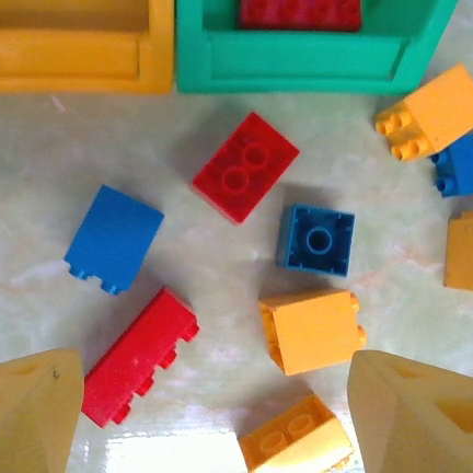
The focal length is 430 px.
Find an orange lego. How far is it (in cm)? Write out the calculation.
Location: (437, 114)
Endpoints: (416, 91), (450, 144)
Apparent size = sqrt((450 - 416)**2 + (144 - 91)**2) = 63 px
Real size ~ 3.1 cm
Distance from the camera = focal length * real size / apparent size = 430 * 3.1 / 63 = 21.2 cm
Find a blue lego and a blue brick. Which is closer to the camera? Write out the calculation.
Blue lego: pixel (118, 229), depth ~ 19.4 cm
Blue brick: pixel (313, 234), depth ~ 22.1 cm
Compare the depths: 19.4 < 22.1
Closer to the camera: blue lego
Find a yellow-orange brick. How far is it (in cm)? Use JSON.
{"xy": [303, 440], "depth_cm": 19.6}
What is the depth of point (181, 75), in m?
0.196
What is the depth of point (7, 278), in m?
0.218
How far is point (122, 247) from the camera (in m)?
0.194
